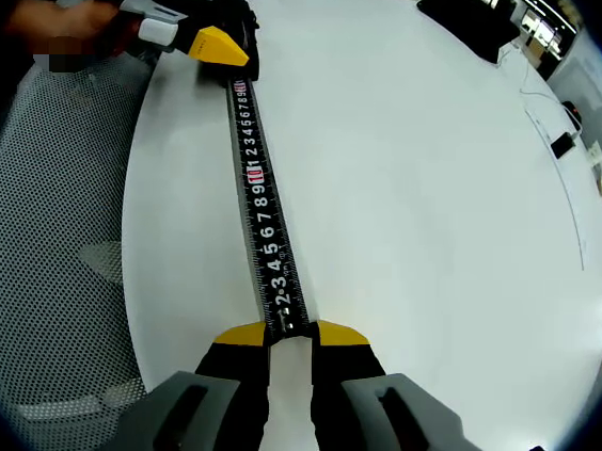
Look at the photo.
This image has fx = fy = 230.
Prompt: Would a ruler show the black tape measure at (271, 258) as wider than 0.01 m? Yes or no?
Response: yes

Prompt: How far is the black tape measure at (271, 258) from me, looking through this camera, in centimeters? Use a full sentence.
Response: The estimated depth of the black tape measure at (271, 258) from the camera is 12.0 cm.

